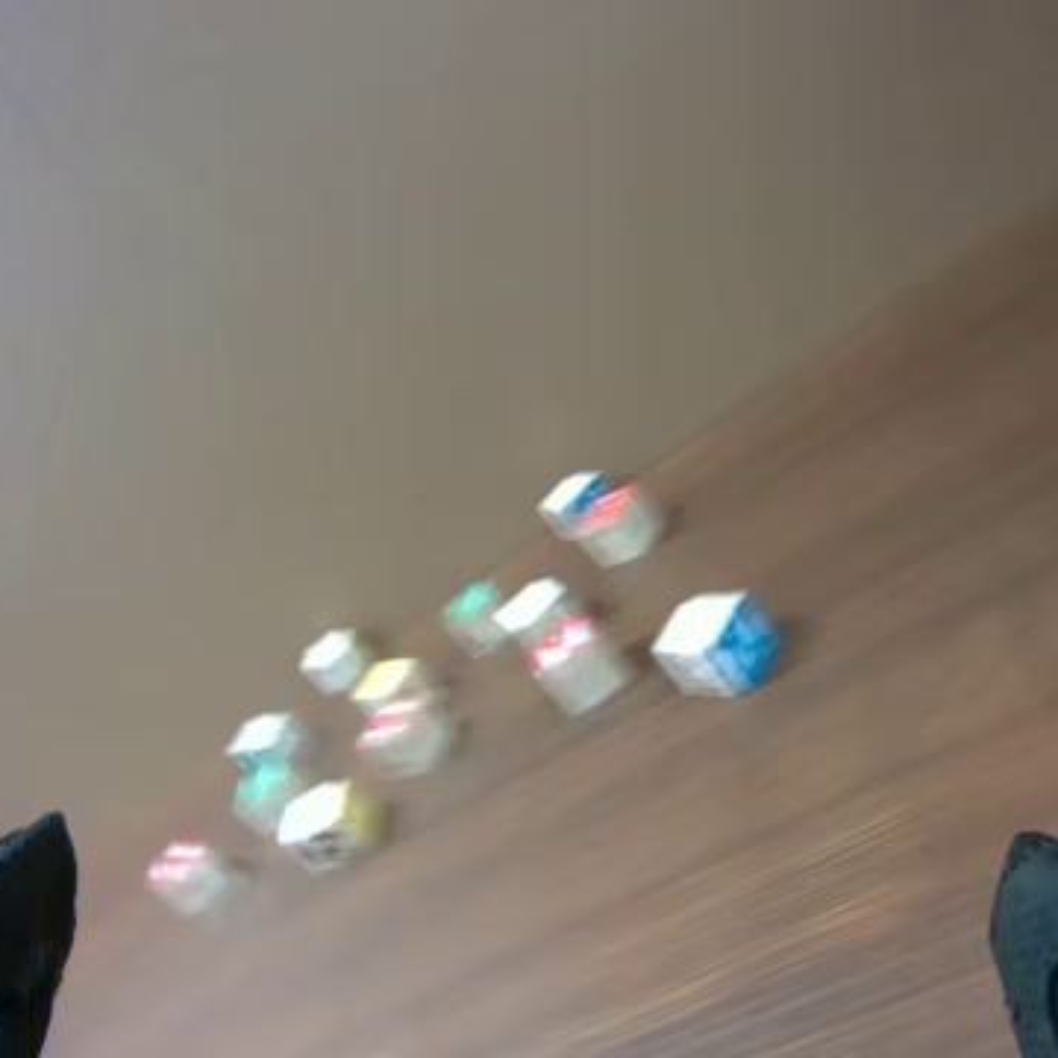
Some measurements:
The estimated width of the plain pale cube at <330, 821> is 46 millimetres.
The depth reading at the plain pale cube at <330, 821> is 485 millimetres.
